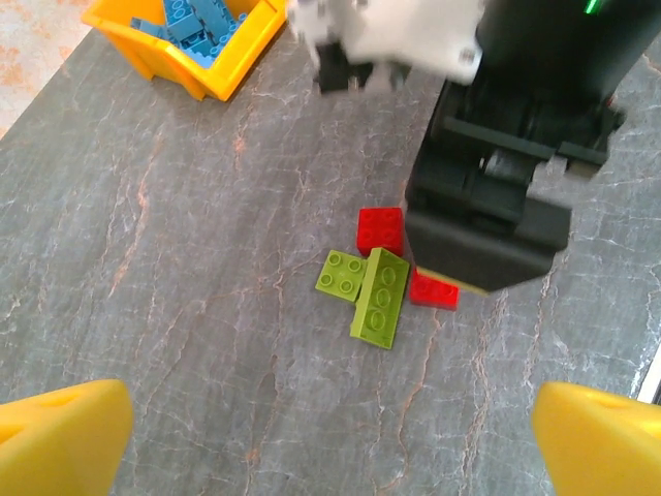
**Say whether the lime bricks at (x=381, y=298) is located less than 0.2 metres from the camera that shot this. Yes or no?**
No.

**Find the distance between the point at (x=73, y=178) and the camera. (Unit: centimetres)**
44.9 centimetres.

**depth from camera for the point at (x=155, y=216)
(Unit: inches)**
15.4 inches.

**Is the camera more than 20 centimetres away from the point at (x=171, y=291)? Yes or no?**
Yes.

